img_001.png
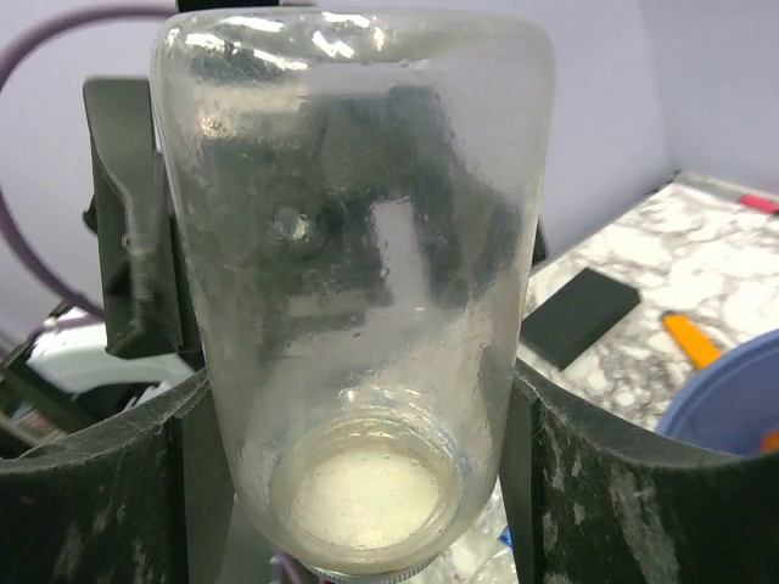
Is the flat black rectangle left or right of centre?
Right.
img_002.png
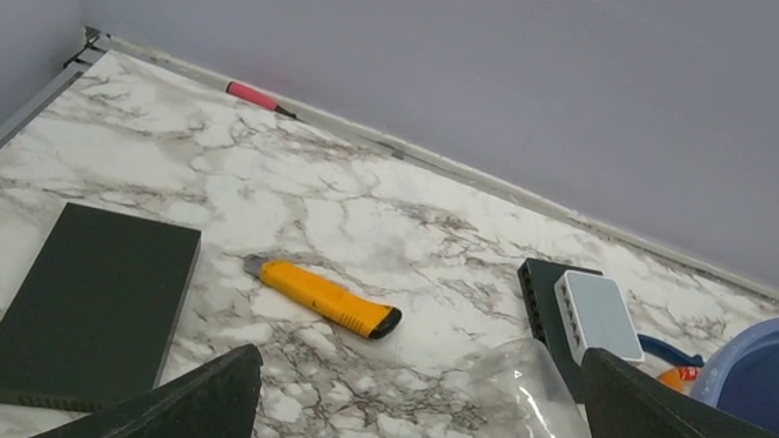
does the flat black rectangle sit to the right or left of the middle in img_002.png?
Left.
